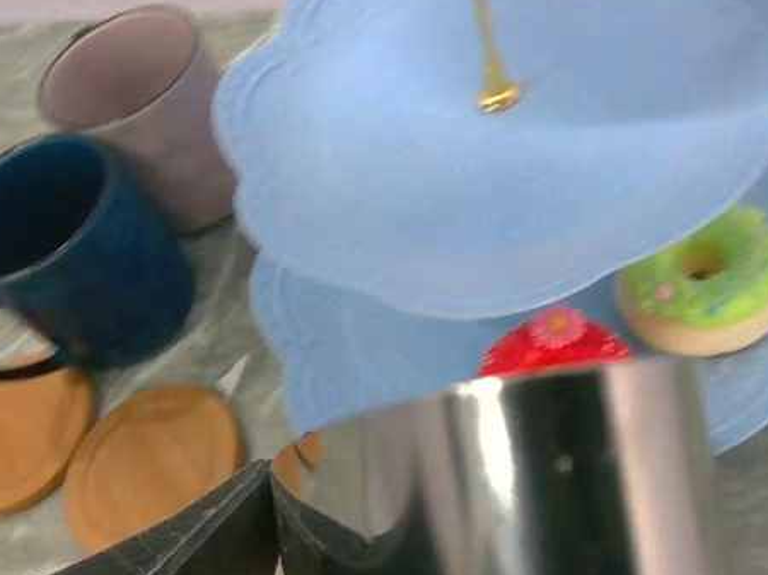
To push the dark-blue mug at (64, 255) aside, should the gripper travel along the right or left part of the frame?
left
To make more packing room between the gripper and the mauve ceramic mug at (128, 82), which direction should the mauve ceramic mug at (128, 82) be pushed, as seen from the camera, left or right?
left
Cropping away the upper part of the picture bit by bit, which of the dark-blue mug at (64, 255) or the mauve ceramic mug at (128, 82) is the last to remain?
the dark-blue mug
